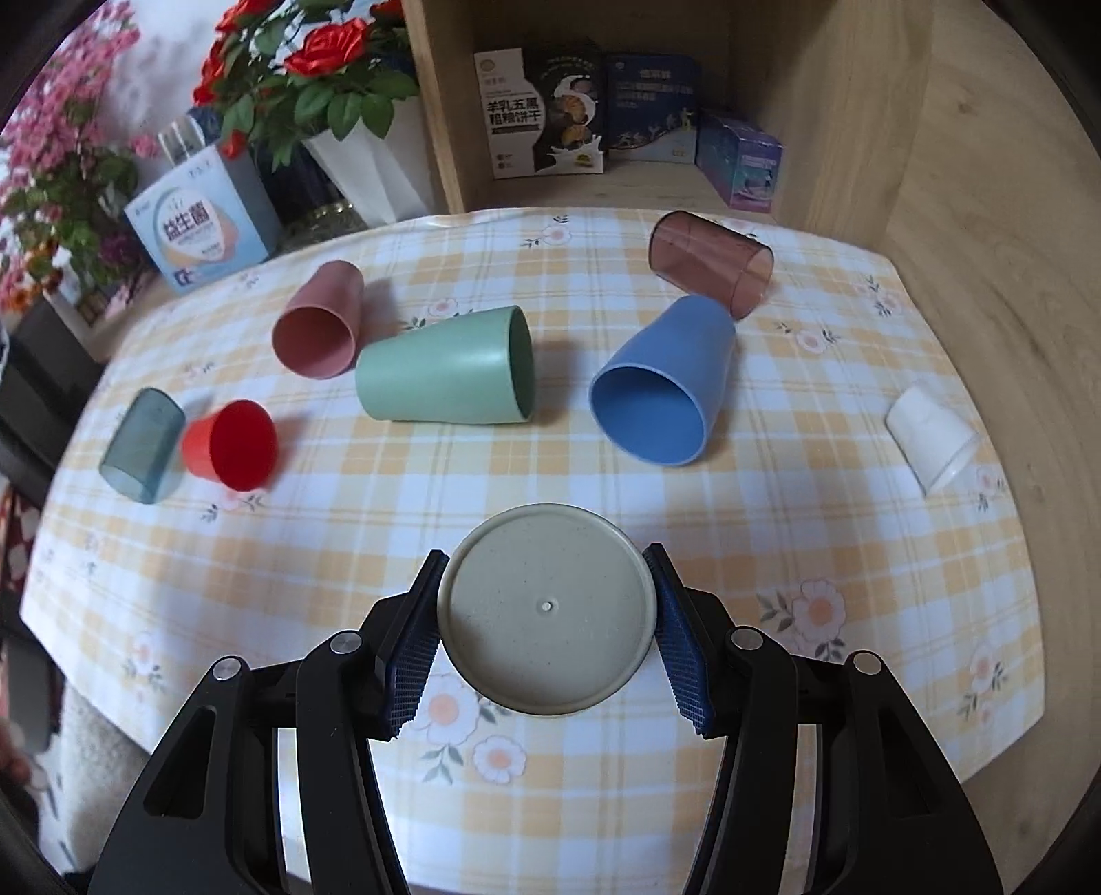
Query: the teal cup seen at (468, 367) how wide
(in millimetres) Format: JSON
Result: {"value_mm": 60}
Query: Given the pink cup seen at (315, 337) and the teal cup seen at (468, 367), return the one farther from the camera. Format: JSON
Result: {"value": "pink cup"}
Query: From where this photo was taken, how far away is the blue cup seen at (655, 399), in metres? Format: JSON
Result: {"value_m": 0.266}
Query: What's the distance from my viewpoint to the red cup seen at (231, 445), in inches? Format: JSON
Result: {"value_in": 9.5}
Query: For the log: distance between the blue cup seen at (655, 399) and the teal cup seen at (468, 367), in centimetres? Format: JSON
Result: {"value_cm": 12.0}
